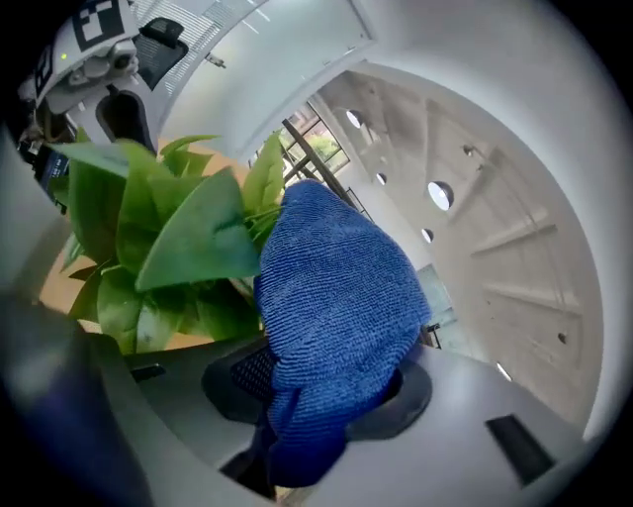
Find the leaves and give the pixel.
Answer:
(188, 238)

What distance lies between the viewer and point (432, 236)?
3.956m

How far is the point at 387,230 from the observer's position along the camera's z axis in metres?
4.946

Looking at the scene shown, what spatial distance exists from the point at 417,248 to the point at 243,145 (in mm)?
5182

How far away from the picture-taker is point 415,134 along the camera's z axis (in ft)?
8.232

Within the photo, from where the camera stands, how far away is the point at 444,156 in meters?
2.400

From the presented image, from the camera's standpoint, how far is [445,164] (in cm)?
254.6

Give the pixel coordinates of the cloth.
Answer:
(336, 307)

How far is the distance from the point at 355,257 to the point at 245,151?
6.948 ft

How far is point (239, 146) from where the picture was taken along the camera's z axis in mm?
1426

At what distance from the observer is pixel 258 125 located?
129.3 centimetres

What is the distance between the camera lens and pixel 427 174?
10.878ft

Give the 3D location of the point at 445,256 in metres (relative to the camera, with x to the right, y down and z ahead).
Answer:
(3.909, 0.050, 3.769)

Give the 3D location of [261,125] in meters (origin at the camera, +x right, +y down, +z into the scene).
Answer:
(-0.621, -1.447, 1.305)
